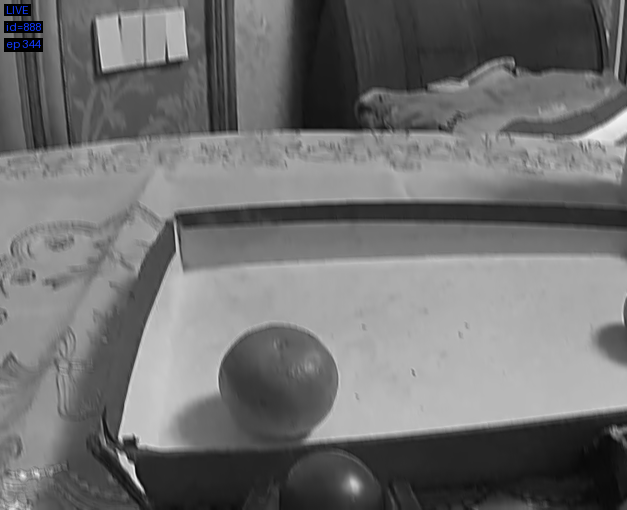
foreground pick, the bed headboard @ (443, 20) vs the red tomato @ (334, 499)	The red tomato
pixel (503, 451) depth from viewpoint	0.188 metres
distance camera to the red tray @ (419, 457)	0.185 metres
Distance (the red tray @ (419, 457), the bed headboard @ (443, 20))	1.493 metres
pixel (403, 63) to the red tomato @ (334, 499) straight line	1.334 metres
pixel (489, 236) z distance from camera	0.368 metres
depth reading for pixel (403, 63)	1.356 metres
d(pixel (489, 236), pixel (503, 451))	0.200 metres
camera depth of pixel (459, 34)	1.549 metres
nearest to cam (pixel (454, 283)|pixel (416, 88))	Pixel (454, 283)
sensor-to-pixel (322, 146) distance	0.616 metres
